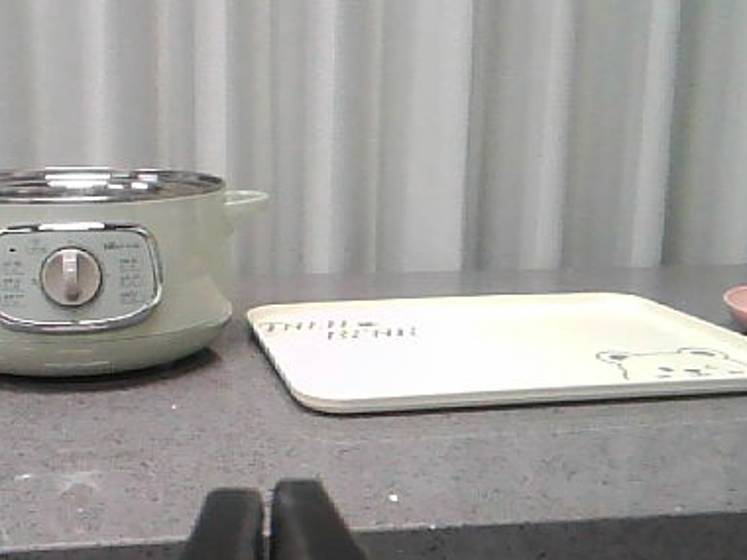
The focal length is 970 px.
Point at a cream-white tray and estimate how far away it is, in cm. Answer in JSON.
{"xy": [519, 346], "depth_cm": 77.5}
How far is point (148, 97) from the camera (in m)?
1.068
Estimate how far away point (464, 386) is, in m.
0.675
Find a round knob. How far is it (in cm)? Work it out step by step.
Pixel: (69, 272)
Edge pixels: (42, 277), (101, 277)
Span in pixels = 101 - 42 = 59 px
Actual span: about 3.8 cm
Distance = focal length * actual span / span in pixels = 970 * 3.8 / 59 = 62.5 cm
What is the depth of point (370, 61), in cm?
108.7
